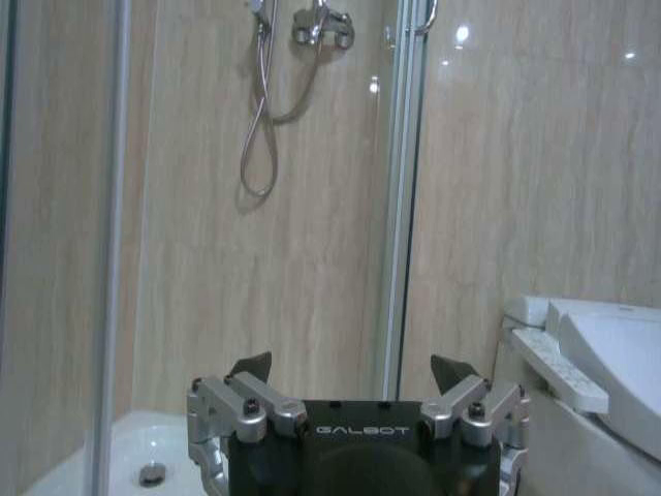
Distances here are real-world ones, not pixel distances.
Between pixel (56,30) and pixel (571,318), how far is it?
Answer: That's roughly 129.2 cm.
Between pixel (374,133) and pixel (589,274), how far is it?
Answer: That's roughly 78.8 cm.
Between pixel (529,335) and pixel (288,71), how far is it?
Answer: That's roughly 92.3 cm.
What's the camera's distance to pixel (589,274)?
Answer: Close to 110.9 cm.
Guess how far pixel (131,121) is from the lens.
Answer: Approximately 101.7 cm.
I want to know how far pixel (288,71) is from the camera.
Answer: Approximately 111.1 cm.
